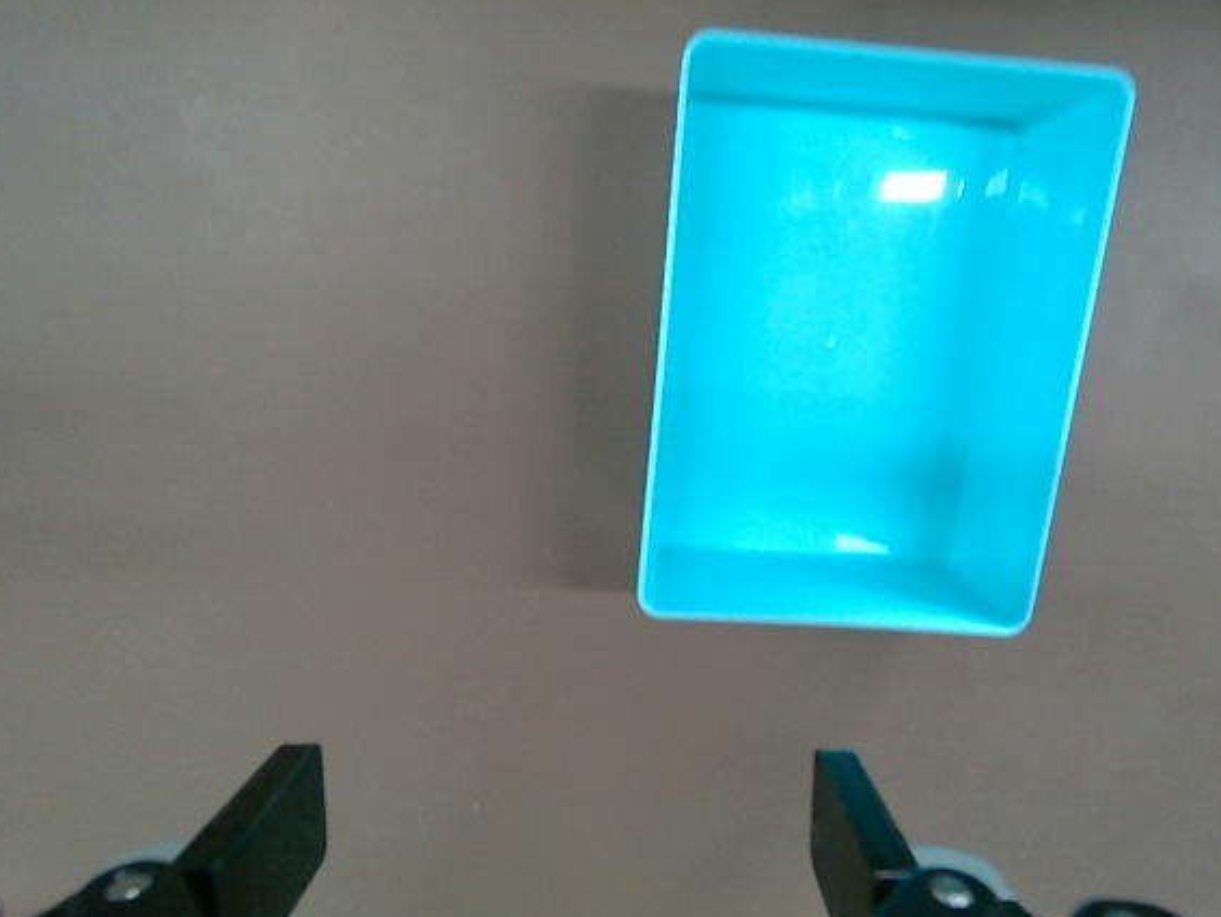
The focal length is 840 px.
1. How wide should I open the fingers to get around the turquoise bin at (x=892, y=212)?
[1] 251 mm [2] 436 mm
1
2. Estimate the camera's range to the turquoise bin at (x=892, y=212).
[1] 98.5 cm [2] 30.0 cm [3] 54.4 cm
3
